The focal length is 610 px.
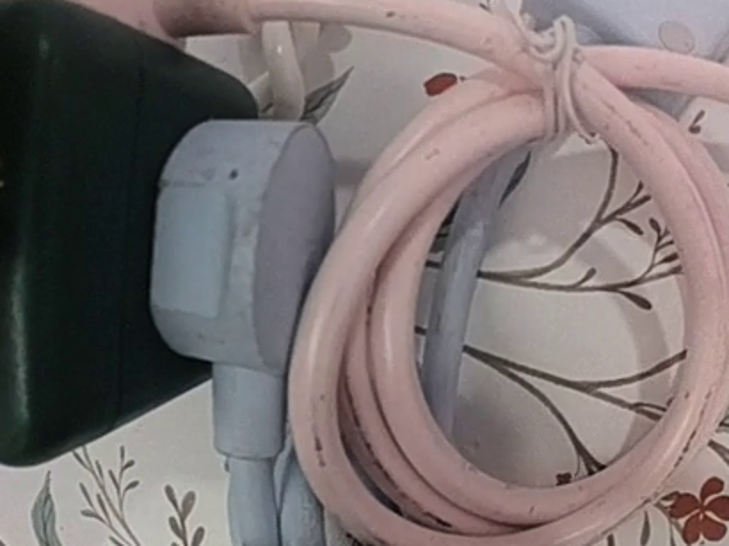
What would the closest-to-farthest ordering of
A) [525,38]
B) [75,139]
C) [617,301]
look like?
[75,139]
[525,38]
[617,301]

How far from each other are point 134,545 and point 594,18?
158 mm

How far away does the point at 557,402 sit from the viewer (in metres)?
0.12

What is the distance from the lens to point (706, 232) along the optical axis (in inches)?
3.44

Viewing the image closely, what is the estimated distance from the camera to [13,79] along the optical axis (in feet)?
0.18

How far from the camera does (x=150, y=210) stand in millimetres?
70

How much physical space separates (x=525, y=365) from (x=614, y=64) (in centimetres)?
6.5

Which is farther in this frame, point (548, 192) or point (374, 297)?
point (548, 192)

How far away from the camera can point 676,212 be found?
0.09m

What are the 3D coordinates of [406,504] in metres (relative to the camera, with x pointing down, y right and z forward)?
(0.036, 0.007, 0.091)

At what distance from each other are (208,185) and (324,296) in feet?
0.07

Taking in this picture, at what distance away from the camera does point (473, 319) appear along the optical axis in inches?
5.10

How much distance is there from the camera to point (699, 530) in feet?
0.37

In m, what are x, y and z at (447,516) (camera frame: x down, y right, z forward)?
(0.038, 0.014, 0.091)

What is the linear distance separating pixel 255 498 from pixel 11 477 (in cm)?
10.2

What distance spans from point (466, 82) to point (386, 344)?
0.04 metres

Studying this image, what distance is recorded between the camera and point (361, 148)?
0.462 feet

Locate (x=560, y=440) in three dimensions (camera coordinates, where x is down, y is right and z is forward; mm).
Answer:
(35, 42, 122)

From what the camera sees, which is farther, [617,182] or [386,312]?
[617,182]

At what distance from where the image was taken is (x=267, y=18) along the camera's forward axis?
83mm

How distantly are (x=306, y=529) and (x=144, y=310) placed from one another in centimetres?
4.5

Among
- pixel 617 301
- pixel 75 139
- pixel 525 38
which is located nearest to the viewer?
pixel 75 139

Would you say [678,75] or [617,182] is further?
[617,182]
